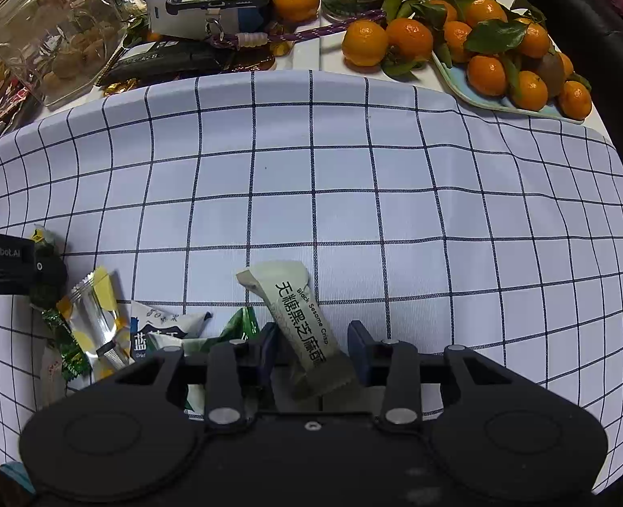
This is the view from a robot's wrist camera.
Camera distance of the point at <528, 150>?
Roughly 197 mm from the viewpoint.

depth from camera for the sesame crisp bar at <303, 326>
Its depth is about 136 mm.

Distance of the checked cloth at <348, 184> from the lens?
The depth is 189 mm.

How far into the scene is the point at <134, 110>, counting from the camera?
179 mm or so.

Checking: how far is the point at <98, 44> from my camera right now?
204 mm or so.

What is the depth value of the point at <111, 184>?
Approximately 195 mm.

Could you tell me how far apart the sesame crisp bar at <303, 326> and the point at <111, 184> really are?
About 186 mm, straight-line.

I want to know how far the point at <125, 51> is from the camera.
Somewhere near 209 mm.

